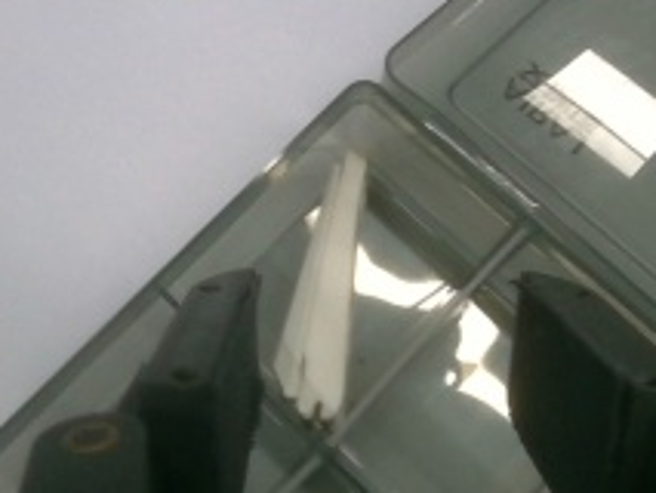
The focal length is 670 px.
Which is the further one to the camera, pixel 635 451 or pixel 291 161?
pixel 291 161

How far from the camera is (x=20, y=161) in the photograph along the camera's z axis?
0.623 feet

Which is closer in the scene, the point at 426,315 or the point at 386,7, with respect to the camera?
the point at 426,315

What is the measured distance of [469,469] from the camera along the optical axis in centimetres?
16.8

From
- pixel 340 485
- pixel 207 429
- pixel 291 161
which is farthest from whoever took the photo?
pixel 291 161

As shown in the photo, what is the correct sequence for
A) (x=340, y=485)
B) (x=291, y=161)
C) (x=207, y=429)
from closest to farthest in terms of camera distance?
(x=207, y=429)
(x=340, y=485)
(x=291, y=161)

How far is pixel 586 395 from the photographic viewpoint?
0.08m

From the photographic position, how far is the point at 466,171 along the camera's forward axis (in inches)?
7.09

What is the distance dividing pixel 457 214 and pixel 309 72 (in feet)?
0.20

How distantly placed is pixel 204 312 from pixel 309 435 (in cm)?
8.8

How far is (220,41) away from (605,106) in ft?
0.37

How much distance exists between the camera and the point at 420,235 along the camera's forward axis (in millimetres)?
183

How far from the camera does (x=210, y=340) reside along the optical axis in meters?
0.08

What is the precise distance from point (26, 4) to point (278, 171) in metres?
0.09

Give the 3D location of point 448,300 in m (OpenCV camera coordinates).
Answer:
(0.032, 0.015, 0.179)

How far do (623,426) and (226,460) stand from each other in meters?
0.04

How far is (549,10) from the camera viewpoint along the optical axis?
0.629 feet

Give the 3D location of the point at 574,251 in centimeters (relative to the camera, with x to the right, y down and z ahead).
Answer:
(6.5, 0.1, 17.8)

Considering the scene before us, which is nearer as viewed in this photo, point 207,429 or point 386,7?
point 207,429

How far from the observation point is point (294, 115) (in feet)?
0.63

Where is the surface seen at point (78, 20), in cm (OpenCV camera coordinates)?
(-7.4, -6.7, 20.1)

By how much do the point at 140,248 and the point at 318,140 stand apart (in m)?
0.06

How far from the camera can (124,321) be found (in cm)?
17.7
